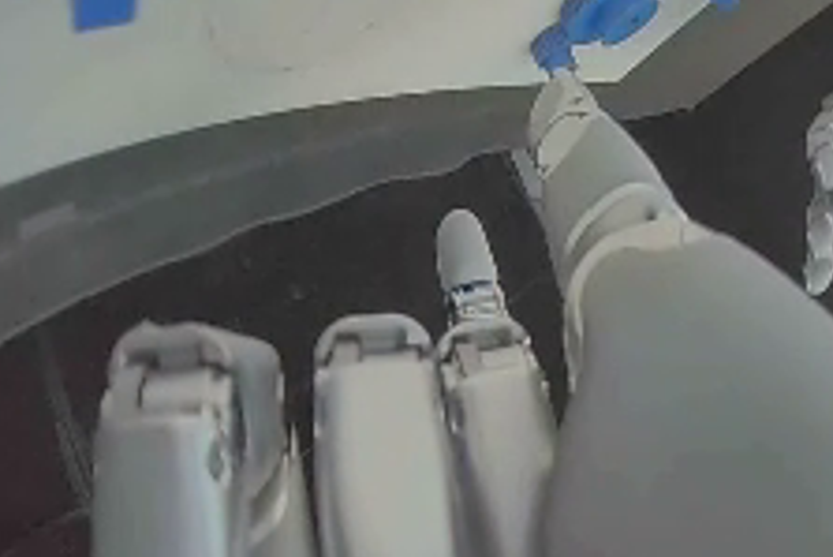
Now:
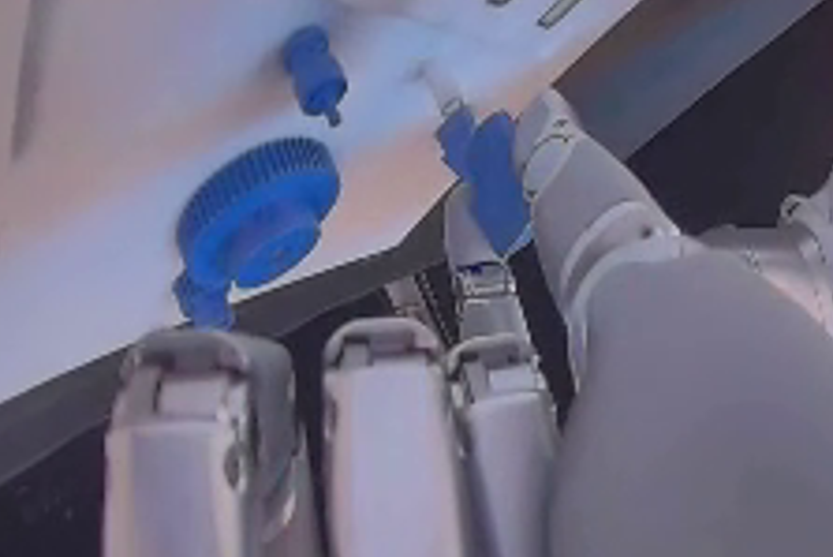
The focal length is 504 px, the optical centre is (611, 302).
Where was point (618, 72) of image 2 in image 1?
out of view
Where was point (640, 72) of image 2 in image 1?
out of view
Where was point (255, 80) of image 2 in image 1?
out of view
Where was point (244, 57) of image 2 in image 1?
out of view
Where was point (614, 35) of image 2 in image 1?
out of view
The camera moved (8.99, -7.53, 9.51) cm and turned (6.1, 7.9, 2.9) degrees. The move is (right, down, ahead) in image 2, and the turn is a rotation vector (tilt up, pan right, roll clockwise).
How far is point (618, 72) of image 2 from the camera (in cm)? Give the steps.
Same point in image 1: out of view, so can't triangulate
Estimated depth ≈ 32.4 cm
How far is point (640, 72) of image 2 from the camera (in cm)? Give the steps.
Same point in image 1: out of view, so can't triangulate
Estimated depth ≈ 35.8 cm
